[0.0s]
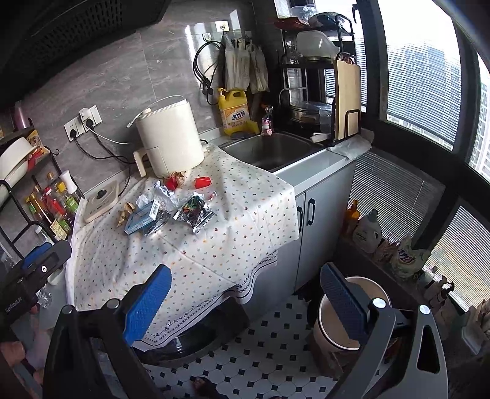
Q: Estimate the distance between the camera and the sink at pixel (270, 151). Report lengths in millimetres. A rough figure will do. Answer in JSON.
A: {"answer_mm": 870}
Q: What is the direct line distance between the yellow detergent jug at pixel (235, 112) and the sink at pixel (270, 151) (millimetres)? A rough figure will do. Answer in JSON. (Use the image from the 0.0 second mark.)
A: {"answer_mm": 256}
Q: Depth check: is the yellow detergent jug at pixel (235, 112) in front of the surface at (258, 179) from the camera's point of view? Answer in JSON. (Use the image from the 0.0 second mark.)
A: {"answer": false}
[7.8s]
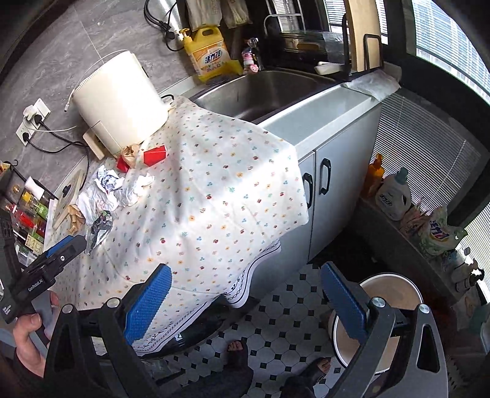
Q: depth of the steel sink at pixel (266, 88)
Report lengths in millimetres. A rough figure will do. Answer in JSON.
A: {"answer_mm": 547}
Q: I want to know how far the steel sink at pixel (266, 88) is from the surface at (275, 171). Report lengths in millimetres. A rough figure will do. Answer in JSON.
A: {"answer_mm": 453}
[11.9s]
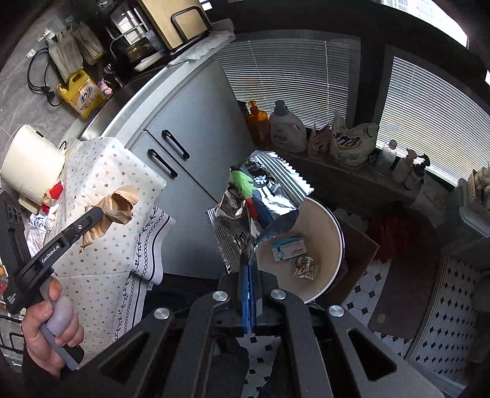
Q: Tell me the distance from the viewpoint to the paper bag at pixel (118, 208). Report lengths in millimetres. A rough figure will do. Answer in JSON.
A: {"answer_mm": 190}
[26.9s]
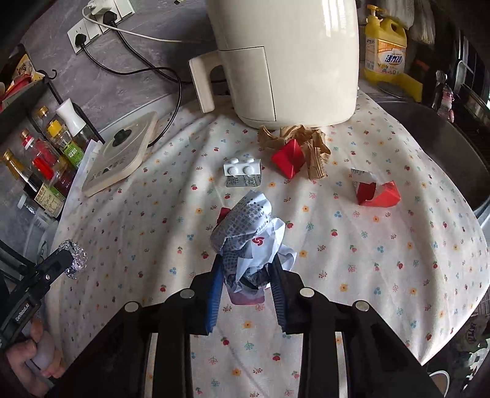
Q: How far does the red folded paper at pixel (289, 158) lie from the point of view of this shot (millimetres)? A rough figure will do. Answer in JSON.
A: {"answer_mm": 202}
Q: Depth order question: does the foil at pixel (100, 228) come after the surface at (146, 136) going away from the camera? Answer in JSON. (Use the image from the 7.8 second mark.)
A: {"answer": false}
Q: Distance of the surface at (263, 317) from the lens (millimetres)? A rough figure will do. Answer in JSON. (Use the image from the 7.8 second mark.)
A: {"answer_mm": 947}
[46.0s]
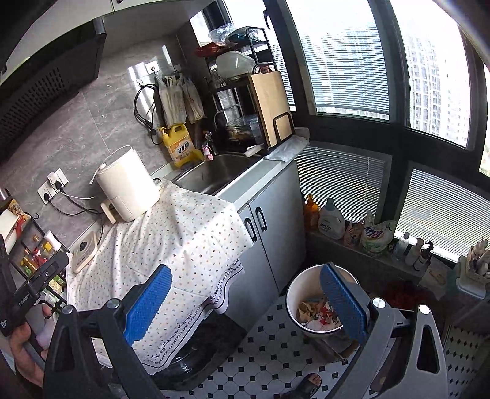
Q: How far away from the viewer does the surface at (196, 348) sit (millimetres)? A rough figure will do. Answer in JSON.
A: {"answer_mm": 693}
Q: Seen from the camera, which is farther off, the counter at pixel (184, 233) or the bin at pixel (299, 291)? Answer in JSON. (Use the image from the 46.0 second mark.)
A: {"answer": "bin"}
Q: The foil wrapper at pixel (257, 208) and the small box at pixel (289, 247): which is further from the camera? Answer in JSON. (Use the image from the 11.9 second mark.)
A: {"answer": "small box"}
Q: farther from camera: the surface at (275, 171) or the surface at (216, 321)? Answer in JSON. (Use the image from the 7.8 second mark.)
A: {"answer": "surface at (216, 321)"}
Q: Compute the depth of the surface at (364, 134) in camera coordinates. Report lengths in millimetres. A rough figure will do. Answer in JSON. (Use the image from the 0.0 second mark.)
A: {"answer_mm": 648}
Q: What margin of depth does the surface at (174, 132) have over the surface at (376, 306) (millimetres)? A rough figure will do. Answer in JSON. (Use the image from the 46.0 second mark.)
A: {"answer_mm": 805}
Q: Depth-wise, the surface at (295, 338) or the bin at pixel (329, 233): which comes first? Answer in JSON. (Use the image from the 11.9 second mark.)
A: {"answer": "surface at (295, 338)"}
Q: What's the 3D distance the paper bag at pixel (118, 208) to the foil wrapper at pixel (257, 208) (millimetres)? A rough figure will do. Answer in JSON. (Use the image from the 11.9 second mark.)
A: {"answer_mm": 183}
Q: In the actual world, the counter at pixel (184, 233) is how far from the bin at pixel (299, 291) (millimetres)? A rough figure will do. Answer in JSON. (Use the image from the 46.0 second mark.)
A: {"answer_mm": 445}
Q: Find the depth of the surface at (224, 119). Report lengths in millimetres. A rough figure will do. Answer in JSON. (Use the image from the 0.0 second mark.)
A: {"answer_mm": 823}
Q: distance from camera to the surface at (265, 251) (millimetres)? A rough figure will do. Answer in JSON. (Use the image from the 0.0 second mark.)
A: {"answer_mm": 534}
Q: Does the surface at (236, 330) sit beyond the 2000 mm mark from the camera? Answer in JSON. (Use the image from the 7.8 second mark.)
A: {"answer": false}
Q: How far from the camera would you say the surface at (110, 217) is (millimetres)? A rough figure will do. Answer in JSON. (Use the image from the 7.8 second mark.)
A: {"answer_mm": 277}
